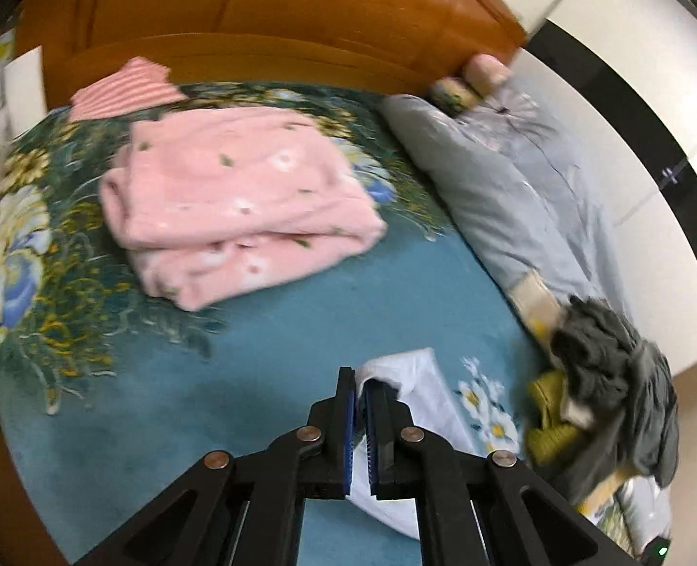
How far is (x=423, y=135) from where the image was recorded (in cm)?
55.4

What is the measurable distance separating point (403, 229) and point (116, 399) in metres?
0.445

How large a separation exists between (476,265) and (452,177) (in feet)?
0.582

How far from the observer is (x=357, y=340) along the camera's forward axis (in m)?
0.323

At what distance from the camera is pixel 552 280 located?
0.500 metres

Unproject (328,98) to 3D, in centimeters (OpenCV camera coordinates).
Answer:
(-5.0, -45.3, 63.0)

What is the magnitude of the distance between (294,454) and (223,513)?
2.3 cm

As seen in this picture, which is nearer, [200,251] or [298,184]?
[200,251]

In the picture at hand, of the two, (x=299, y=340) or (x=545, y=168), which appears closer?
(x=299, y=340)

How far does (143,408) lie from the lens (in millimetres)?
188

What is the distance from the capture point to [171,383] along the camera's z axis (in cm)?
21.2

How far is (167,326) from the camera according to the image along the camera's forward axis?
236 mm

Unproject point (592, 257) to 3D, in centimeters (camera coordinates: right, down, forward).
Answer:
(80.9, -9.1, 74.0)

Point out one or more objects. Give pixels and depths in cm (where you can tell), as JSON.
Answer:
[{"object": "wooden headboard", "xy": [263, 10]}, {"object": "folded pink garment", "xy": [234, 203], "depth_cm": 25.4}, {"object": "bed", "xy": [167, 392], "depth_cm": 20.5}]

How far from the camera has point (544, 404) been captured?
0.326m

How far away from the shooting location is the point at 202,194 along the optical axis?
24.2cm

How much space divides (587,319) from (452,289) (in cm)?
26.7

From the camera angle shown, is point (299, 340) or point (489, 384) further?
point (489, 384)
